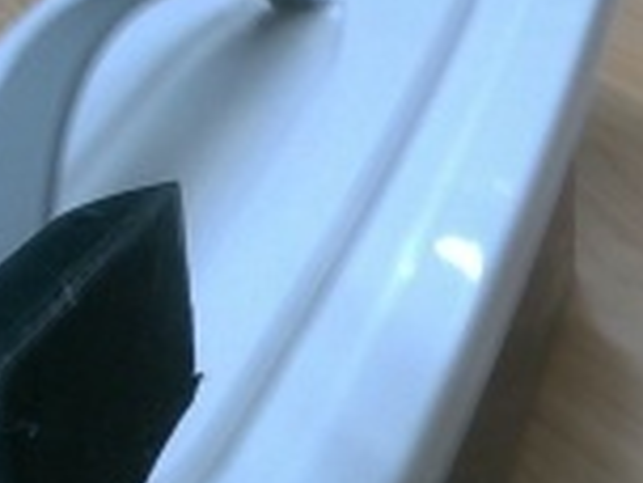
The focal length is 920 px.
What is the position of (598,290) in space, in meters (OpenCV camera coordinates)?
(0.100, 0.018, 0.322)

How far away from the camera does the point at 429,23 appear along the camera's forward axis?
23.7 cm

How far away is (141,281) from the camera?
8.7cm

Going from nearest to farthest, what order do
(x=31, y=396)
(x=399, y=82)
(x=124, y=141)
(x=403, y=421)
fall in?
1. (x=31, y=396)
2. (x=403, y=421)
3. (x=399, y=82)
4. (x=124, y=141)

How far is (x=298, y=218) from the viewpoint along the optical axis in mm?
211

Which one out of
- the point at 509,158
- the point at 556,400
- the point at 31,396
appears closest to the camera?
the point at 31,396

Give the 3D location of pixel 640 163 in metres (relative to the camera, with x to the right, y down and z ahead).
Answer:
(0.128, -0.031, 0.355)

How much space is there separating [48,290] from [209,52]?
0.189m

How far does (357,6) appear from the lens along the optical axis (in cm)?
25.4

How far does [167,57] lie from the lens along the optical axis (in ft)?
0.855

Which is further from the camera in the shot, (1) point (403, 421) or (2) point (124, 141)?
(2) point (124, 141)

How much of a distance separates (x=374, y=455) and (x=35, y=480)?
101 millimetres

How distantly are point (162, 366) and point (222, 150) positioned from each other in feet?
0.501

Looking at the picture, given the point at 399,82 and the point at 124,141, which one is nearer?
the point at 399,82

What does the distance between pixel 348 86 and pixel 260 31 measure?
0.038 metres

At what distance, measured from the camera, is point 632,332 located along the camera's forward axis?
306 millimetres

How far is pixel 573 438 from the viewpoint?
0.288 meters

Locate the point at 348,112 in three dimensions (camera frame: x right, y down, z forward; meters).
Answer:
(0.007, -0.032, 0.227)

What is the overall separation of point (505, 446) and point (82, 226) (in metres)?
0.228

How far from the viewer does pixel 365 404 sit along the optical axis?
17.4 centimetres

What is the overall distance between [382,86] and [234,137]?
41mm

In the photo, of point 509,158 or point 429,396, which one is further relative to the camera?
point 509,158

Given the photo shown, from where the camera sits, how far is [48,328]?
7.3cm
